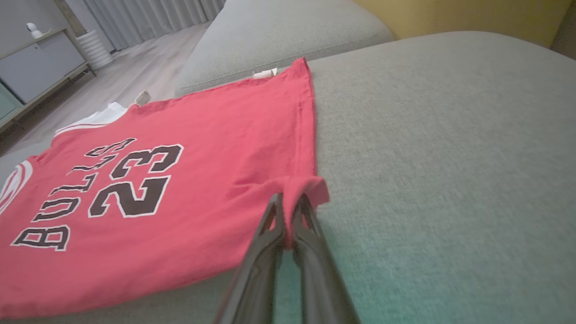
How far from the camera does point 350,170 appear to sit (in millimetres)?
182

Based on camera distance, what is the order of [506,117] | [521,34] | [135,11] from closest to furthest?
1. [506,117]
2. [521,34]
3. [135,11]

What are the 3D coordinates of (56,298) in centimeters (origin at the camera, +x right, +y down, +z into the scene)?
(-15.8, 9.2, 14.2)

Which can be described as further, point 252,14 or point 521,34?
point 252,14

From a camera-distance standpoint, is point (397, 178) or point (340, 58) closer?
point (397, 178)

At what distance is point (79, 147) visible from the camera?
308 millimetres

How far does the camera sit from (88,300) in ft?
0.449

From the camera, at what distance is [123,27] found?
319.9cm

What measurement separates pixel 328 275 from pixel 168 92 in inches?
69.20

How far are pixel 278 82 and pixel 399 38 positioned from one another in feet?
1.328

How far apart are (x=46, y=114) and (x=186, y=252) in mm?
2782

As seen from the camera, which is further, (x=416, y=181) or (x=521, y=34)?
(x=521, y=34)

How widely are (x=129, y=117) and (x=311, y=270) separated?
0.379m

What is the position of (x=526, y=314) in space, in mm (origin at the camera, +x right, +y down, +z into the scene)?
(115, 73, 101)

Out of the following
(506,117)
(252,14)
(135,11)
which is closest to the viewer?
(506,117)

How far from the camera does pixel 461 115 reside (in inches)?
8.01

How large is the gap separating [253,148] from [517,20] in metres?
0.593

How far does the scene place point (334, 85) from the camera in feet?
0.938

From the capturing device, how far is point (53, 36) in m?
2.100

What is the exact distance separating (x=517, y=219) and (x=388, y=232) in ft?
0.245

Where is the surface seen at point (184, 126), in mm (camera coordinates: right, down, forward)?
(-122, -41, 279)

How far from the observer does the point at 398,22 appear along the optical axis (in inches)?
21.67

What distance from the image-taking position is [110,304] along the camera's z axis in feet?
0.454
